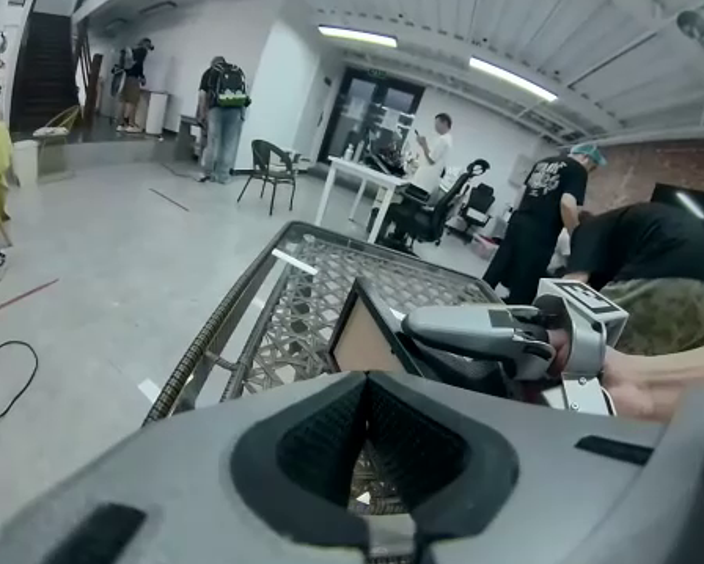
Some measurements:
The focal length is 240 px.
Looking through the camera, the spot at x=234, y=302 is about 0.30 meters away.
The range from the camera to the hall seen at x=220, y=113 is 2.14 meters.
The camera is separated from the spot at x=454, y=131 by 3.65 meters.
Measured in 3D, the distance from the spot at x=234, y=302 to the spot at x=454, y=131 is 4.84 meters.
